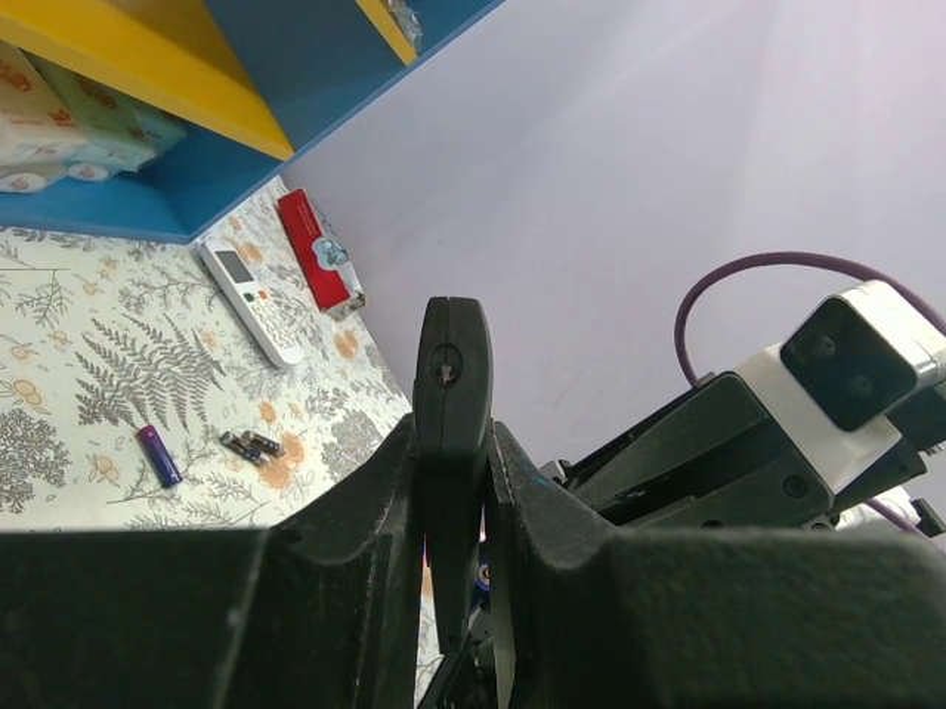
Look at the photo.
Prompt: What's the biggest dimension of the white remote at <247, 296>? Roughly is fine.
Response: about 14 centimetres

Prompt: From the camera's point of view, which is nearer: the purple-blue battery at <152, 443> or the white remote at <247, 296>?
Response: the purple-blue battery

